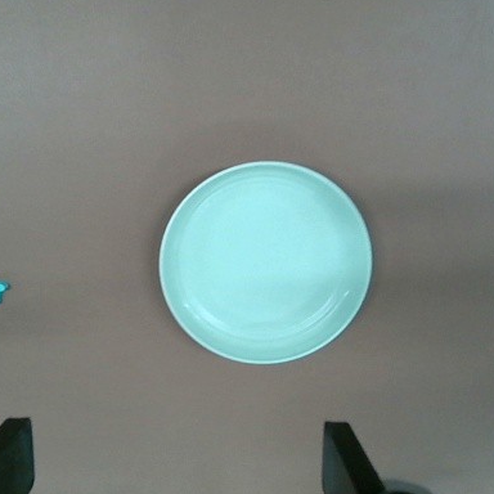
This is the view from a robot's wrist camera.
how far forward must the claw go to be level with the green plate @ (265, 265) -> 0.324 meters
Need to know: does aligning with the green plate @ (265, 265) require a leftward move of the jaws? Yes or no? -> no
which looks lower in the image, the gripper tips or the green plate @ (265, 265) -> the gripper tips
